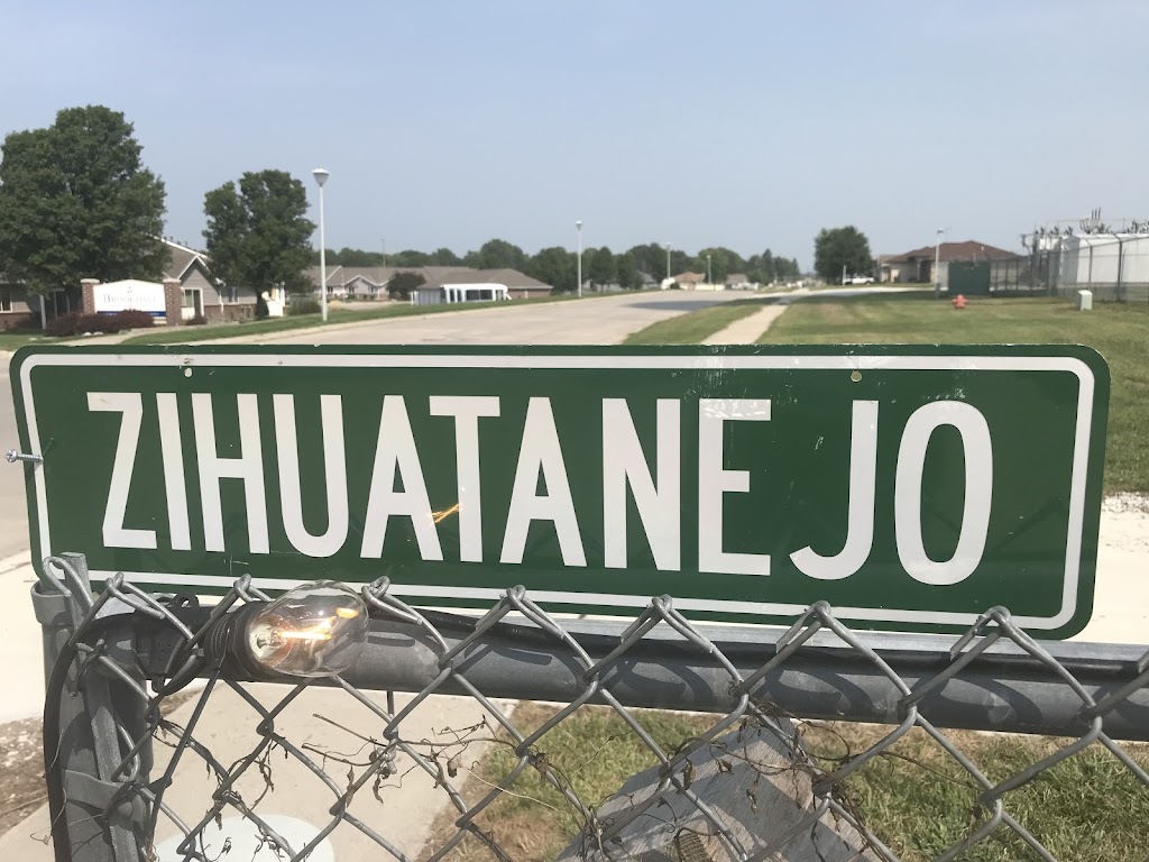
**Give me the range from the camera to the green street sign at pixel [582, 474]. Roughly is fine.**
approx. 799 millimeters

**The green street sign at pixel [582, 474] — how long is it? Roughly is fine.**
approx. 605 millimeters

